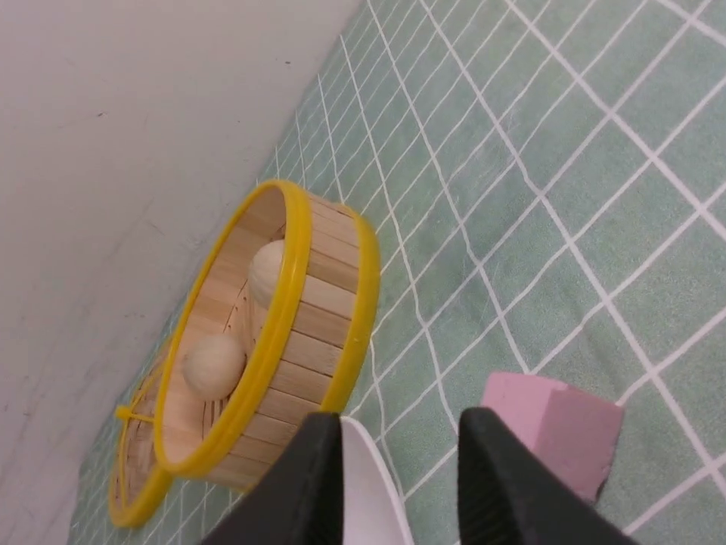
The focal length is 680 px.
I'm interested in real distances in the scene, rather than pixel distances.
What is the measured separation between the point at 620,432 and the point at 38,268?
2.604 ft

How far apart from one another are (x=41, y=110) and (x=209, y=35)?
20.0 centimetres

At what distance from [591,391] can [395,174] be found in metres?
0.261

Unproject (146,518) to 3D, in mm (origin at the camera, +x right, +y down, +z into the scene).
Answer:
(-219, 248, 693)

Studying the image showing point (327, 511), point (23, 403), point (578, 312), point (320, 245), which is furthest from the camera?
point (23, 403)

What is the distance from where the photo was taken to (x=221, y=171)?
826mm

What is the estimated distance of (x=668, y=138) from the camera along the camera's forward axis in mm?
277

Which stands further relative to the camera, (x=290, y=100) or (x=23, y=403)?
(x=23, y=403)

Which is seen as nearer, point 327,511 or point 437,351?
point 327,511

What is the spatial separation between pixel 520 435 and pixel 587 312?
70 mm

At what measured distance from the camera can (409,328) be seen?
39.3 cm

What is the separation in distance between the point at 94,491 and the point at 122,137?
0.480 m

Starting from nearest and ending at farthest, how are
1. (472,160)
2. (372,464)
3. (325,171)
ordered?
(372,464)
(472,160)
(325,171)

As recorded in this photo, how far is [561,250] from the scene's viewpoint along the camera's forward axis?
30.4 cm

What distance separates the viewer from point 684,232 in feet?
0.826

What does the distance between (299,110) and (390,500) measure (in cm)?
55.7

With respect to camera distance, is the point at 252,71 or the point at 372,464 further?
the point at 252,71

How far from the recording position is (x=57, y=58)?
72.4 centimetres

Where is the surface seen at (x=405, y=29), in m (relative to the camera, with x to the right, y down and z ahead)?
(0.036, -0.204, 0.581)

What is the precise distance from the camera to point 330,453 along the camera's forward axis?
10.1 centimetres

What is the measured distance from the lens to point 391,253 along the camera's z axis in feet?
1.466

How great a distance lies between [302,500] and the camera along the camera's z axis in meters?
0.086

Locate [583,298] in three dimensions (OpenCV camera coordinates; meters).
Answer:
(0.091, 0.011, 0.282)
